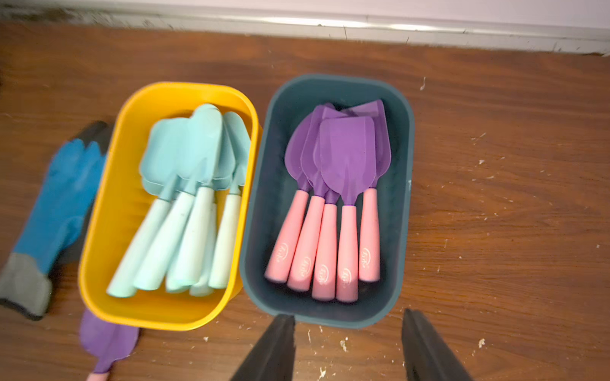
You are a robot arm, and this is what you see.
(1) Looking at this photo, what's the depth of pixel (251, 359)?
A: 16.1 centimeters B: 3.4 centimeters C: 7.4 centimeters D: 35.2 centimeters
Solution: C: 7.4 centimeters
(2) Looking at this photo, what's the depth of the yellow plastic bin near (118, 210)?
A: 17.6 centimeters B: 64.5 centimeters C: 33.7 centimeters D: 9.2 centimeters
Solution: C: 33.7 centimeters
(3) Looking at this photo, what's the depth of pixel (521, 71)?
A: 15.0 centimeters B: 33.0 centimeters
Solution: B: 33.0 centimeters
(4) Looking at this photo, what's the depth of pixel (469, 11)?
A: 31.8 centimeters B: 18.0 centimeters
Solution: A: 31.8 centimeters
